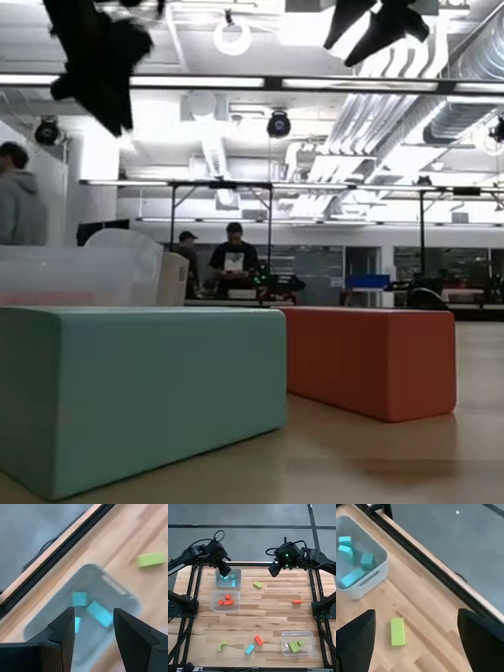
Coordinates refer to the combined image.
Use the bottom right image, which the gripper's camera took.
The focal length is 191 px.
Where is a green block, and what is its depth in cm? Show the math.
Position in the image: (397, 631)
Endpoints: (398, 617), (398, 646)
Apparent span = 646 − 617 = 29 px
Actual span ≈ 6.3 cm
Distance from the camera = focal length × actual span / apparent span = 191 × 6.3 / 29 = 41.5 cm
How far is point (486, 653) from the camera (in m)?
0.077
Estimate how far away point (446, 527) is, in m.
1.701
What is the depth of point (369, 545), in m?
0.506
